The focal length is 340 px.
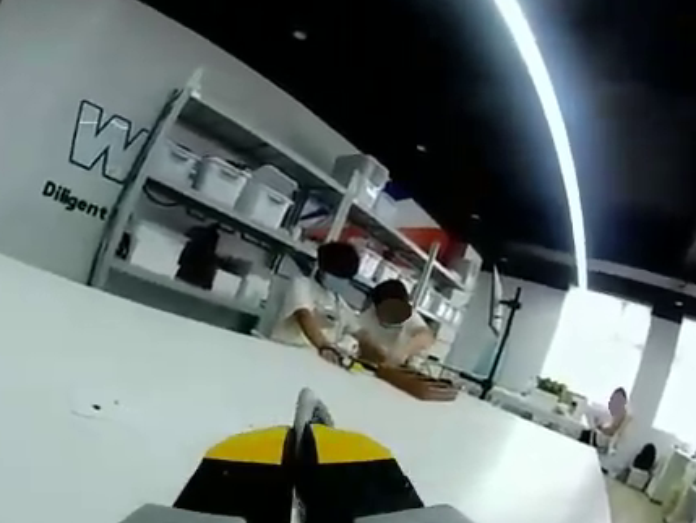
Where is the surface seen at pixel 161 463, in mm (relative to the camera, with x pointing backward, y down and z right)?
(-255, 199, -175)

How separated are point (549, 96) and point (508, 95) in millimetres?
603

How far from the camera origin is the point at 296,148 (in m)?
3.034

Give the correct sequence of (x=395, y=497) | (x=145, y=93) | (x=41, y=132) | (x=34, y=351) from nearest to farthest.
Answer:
(x=395, y=497)
(x=34, y=351)
(x=41, y=132)
(x=145, y=93)

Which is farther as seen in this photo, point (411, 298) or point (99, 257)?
point (411, 298)

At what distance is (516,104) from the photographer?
2260 millimetres

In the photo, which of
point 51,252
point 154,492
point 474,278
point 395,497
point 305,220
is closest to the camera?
point 395,497

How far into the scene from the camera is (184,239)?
215.1cm

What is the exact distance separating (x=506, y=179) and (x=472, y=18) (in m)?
1.969

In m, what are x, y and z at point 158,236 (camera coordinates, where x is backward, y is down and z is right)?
(-1.915, -0.168, -1.182)

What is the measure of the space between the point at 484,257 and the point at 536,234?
1485 millimetres

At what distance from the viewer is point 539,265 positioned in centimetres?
499.9

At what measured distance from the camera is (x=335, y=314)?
6.027 ft

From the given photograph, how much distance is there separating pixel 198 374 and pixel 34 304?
1.118ft

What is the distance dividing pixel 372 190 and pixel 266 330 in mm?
1708

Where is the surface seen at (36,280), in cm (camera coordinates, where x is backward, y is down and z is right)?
(-52.3, 3.6, -67.9)

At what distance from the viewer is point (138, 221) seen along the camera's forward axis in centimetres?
188.9

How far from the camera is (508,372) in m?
5.222

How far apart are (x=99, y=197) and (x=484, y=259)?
5553 mm

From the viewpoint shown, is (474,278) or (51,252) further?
(474,278)

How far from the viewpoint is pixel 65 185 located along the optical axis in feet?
5.631

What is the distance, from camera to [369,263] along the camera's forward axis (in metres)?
3.215

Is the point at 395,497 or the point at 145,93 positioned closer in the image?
the point at 395,497
